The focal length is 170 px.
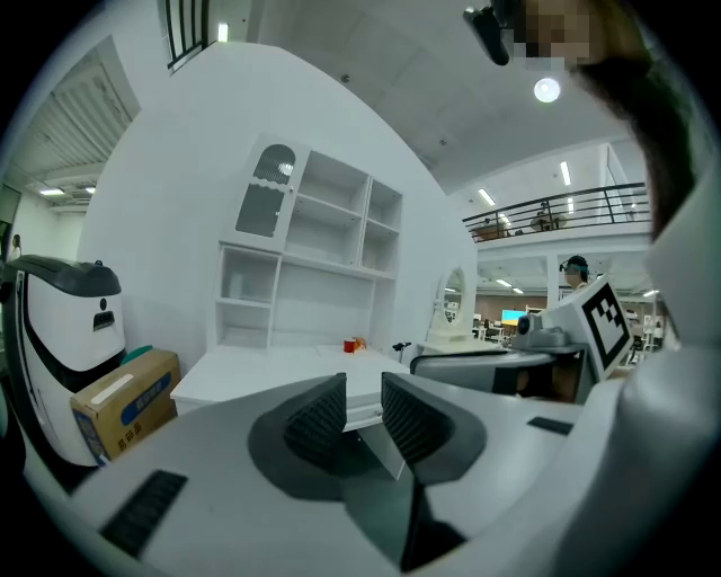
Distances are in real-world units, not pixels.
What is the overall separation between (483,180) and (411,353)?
17.827 feet

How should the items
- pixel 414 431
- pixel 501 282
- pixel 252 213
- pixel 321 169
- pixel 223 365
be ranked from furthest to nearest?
1. pixel 501 282
2. pixel 321 169
3. pixel 252 213
4. pixel 223 365
5. pixel 414 431

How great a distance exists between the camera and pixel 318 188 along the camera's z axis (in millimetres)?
1036

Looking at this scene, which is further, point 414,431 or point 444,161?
point 444,161

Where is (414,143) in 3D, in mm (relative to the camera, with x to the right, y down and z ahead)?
(1520, -4234, 3939)

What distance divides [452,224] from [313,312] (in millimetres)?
1814

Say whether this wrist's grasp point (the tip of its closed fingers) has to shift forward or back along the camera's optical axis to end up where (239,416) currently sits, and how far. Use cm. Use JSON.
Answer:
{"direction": "back", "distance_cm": 5.9}

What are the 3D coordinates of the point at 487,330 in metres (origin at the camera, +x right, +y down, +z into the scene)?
(5.430, 1.809, 6.283)

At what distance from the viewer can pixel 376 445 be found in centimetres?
96.5

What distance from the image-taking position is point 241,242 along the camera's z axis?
64.0 centimetres

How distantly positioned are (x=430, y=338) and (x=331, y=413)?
65.47 inches

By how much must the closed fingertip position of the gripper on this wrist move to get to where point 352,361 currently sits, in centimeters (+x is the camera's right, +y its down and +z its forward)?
(-6.0, 33.4, 75.9)

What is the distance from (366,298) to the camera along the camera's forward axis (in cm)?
124.2

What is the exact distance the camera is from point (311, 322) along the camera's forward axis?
1.042 m

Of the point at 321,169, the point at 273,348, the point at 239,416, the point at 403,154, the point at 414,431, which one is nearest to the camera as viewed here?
the point at 239,416

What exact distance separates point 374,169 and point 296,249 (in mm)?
956

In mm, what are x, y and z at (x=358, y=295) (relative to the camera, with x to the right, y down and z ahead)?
(-21, 49, 1210)

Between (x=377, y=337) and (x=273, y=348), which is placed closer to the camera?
(x=273, y=348)

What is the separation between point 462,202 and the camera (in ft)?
18.708

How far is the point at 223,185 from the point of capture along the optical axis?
2.472 feet

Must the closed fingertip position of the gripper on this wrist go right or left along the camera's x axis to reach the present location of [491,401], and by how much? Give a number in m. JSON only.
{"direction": "right", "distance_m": 0.051}

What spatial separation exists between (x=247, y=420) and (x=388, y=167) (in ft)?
5.718

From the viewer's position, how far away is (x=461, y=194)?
535.1 centimetres

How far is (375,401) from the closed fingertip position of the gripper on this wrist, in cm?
60.3

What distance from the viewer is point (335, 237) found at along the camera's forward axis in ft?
3.637

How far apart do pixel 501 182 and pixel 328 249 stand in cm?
641.9

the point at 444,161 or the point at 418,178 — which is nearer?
the point at 418,178
